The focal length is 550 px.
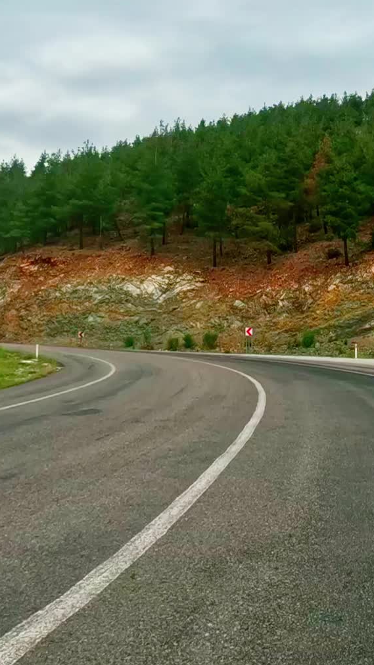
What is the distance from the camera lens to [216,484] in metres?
5.09

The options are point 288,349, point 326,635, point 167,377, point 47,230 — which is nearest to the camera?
point 326,635

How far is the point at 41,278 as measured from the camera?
2183 inches

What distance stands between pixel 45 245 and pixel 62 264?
13290mm

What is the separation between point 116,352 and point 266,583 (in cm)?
3427

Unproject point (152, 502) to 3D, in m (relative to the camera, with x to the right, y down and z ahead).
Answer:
(-0.29, 1.42, 4.54)

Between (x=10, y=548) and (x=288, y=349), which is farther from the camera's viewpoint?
(x=288, y=349)

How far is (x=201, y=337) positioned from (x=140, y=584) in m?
40.6

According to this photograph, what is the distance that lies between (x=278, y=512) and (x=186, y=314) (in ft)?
139

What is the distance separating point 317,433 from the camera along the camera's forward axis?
7513 mm

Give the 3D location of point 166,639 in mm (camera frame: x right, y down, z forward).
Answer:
(-93, 1402, 2484)

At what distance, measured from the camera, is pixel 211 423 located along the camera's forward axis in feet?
27.4

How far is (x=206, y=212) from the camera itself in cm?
5007

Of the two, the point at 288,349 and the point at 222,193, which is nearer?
the point at 288,349

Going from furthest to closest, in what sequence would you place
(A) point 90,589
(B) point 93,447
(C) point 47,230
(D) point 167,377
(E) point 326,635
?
(C) point 47,230 > (D) point 167,377 > (B) point 93,447 > (A) point 90,589 > (E) point 326,635

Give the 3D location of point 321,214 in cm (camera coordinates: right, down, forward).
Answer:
(1177, -1034, 4801)

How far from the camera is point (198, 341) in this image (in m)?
43.3

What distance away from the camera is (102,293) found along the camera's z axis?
2003 inches

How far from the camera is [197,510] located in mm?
4328

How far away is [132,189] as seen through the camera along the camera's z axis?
62677 mm

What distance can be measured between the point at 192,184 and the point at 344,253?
77.5ft

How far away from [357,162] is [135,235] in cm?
2731

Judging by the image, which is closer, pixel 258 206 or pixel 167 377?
pixel 167 377
